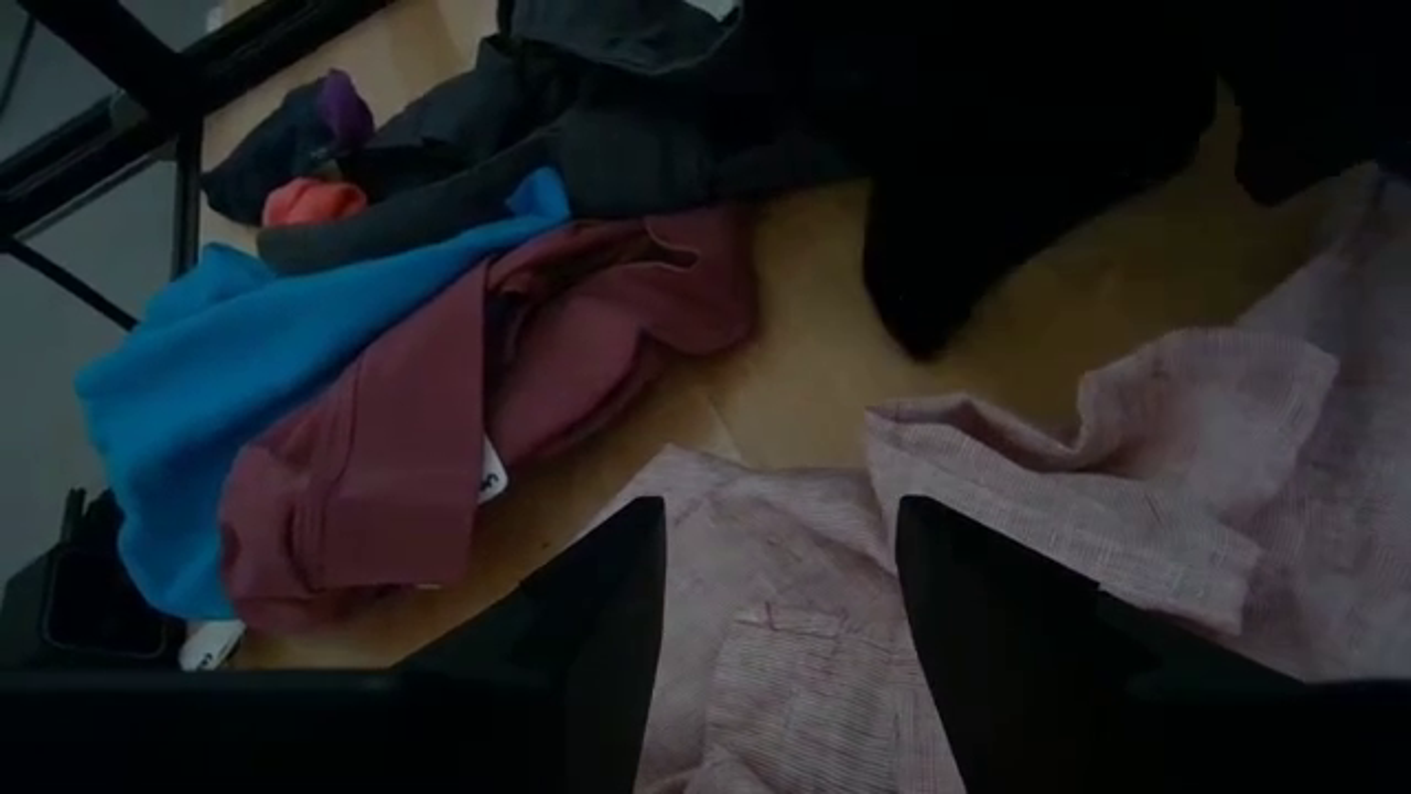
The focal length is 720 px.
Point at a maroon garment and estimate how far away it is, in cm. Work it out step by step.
Pixel: (625, 290)
Edges: (235, 606), (726, 210)
Size in the image = √((726 − 235)² + (606 − 210)²) = 631 px
Actual size ≈ 22.5 cm
Depth = focal length × actual size ÷ size in the image = 720 × 22.5 ÷ 631 = 25.7 cm
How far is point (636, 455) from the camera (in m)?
0.279
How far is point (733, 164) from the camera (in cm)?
28.5
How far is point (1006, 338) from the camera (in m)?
0.255
